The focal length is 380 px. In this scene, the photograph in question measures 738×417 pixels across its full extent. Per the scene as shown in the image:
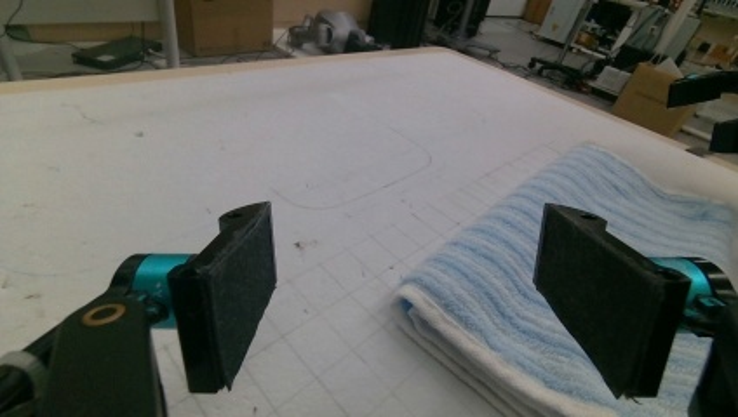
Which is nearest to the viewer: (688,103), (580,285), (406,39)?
(580,285)

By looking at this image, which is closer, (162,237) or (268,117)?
(162,237)

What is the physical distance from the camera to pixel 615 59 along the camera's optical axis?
309.7 cm

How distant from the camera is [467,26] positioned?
338.7 cm

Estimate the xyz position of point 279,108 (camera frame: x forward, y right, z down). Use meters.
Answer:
(0.342, -0.081, -0.091)

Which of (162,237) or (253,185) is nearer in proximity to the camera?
(162,237)

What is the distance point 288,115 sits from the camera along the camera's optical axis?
13.15 inches

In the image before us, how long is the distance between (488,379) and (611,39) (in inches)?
163.06

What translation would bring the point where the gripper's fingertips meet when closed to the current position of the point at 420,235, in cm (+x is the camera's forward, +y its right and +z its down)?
(12.1, 2.2, 0.9)

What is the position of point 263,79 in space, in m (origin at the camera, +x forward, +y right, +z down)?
(0.392, -0.110, -0.135)

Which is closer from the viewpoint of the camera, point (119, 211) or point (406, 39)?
point (119, 211)

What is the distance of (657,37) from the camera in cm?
298.9

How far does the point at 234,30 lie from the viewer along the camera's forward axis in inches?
85.47

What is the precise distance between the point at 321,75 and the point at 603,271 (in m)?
0.402

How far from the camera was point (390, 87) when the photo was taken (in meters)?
0.441

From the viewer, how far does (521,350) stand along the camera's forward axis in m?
0.179

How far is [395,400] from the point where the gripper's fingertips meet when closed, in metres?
0.078

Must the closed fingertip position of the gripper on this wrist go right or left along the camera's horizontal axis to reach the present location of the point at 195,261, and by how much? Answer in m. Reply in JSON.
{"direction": "left", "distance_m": 0.041}

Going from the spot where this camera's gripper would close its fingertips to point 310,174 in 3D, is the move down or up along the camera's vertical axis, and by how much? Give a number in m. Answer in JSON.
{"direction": "up", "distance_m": 0.031}

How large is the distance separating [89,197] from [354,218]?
14.9 centimetres

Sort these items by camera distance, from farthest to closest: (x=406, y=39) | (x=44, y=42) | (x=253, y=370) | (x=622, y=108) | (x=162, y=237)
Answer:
(x=622, y=108) > (x=44, y=42) > (x=406, y=39) > (x=162, y=237) > (x=253, y=370)

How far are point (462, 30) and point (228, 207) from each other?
3565 millimetres

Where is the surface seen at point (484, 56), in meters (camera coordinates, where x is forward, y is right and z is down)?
(3.234, 0.991, -1.310)

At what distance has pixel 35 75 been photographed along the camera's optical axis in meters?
1.666

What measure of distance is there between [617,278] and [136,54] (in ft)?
7.681

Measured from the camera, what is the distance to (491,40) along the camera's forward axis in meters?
3.630

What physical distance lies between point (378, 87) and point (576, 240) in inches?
14.87
